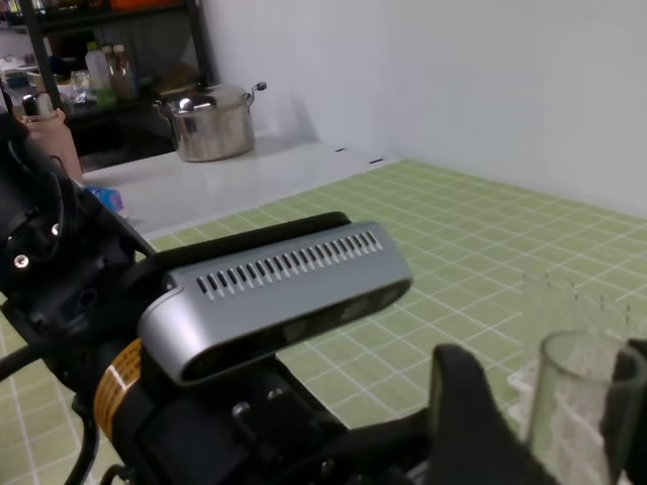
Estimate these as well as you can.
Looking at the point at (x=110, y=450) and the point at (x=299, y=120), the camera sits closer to the point at (x=110, y=450).
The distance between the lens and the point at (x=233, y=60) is 1.82 m.
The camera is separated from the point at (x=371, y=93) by 1.28 m.
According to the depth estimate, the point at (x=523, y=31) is 0.91 m from the camera.
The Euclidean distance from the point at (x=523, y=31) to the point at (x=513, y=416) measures 0.63 m.
